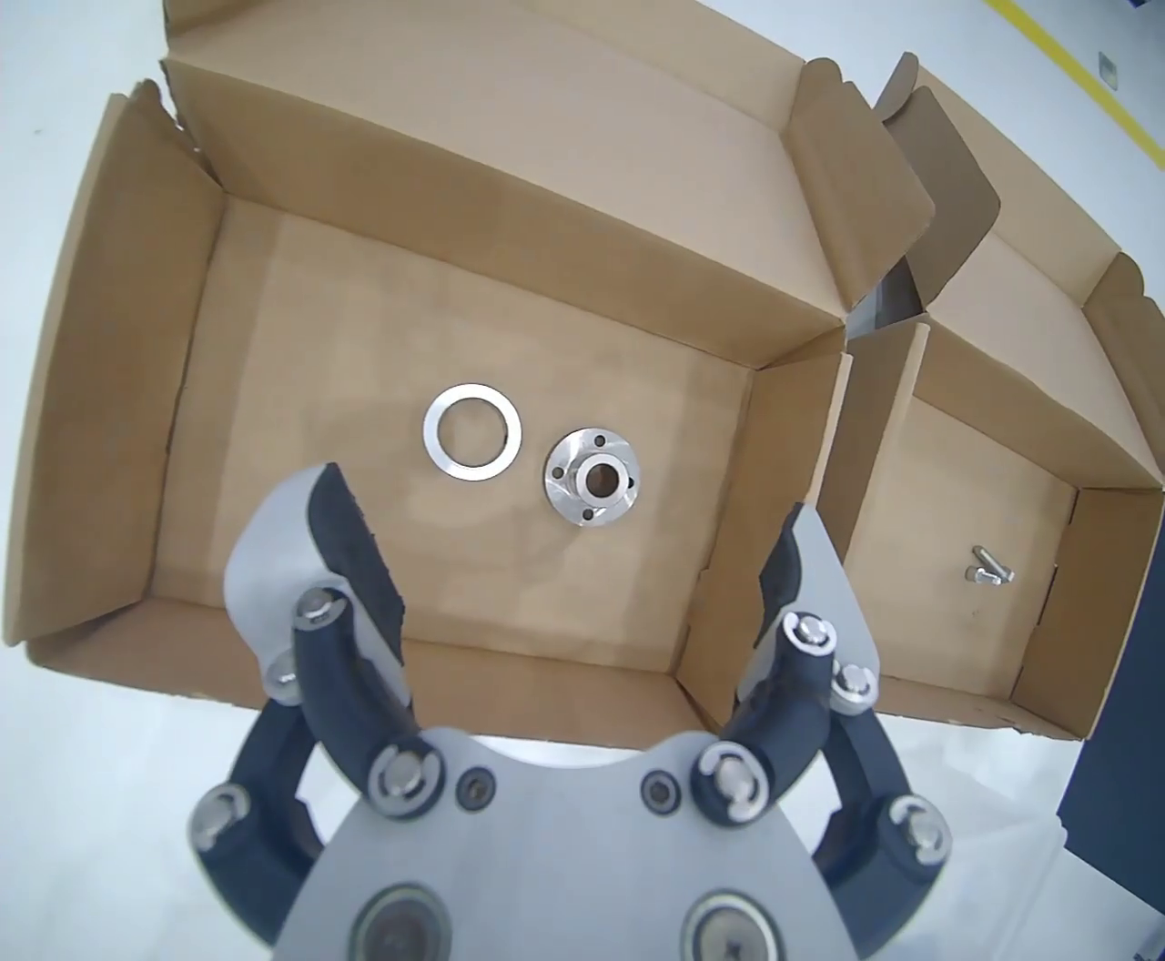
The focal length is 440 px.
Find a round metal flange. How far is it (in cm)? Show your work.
Pixel: (592, 469)
Endpoints: (592, 428), (592, 526)
Apparent span = 526 − 428 = 98 px
Physical span ≈ 5.5 cm
Depth = focal length × physical span ÷ apparent span = 440 × 5.5 ÷ 98 = 24.7 cm
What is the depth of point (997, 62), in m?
0.366
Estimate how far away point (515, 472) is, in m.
0.242
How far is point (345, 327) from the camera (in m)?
0.214
